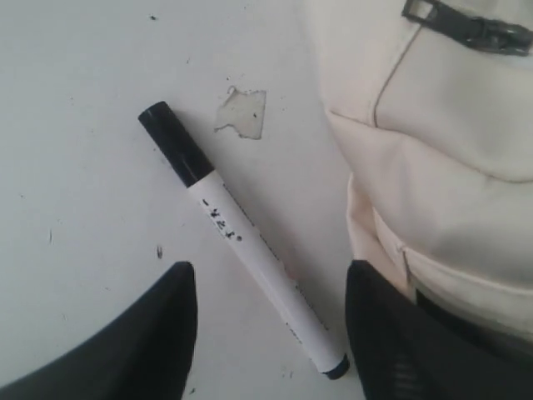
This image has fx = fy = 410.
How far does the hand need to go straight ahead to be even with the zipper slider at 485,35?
Approx. 3.1 centimetres.
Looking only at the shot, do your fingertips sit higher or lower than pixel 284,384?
In the shot, the fingertips appear higher than pixel 284,384.
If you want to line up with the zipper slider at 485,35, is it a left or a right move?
It's right for the zipper slider at 485,35.
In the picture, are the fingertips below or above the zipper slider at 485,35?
In the picture, the fingertips are below the zipper slider at 485,35.
